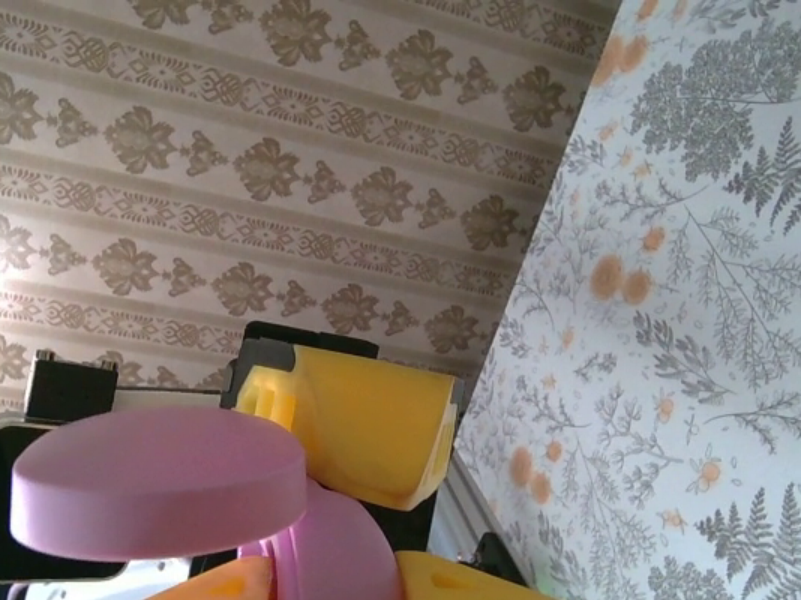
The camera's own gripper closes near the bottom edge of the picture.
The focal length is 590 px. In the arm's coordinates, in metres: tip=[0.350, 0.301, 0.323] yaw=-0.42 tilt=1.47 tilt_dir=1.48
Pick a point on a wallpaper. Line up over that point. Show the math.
Wallpaper: at (630, 446)
Spot straight below the gripper: right of the picture
Gap right in the picture ≈ -0.195 m
Gap up in the picture ≈ 0.227 m
Picture right, in the arm's axes = (cos(yaw), sin(yaw)) = (cos(-0.42), sin(-0.42)) = (0.913, -0.408)
Picture up, in the arm's axes = (-sin(yaw), cos(yaw)) = (0.408, 0.913)
Move = gap right × picture right + gap up × picture up = -0.195 × (0.913, -0.408) + 0.227 × (0.408, 0.913) = (-0.085, 0.287) m
Goal = tip + move = (0.350, 0.301) + (-0.085, 0.287) = (0.265, 0.588) m
Length of the move = √((-0.085)² + 0.287²) = 0.299 m
Lined up already (within 0.02 m)? 0.299 ≥ 0.02, so no
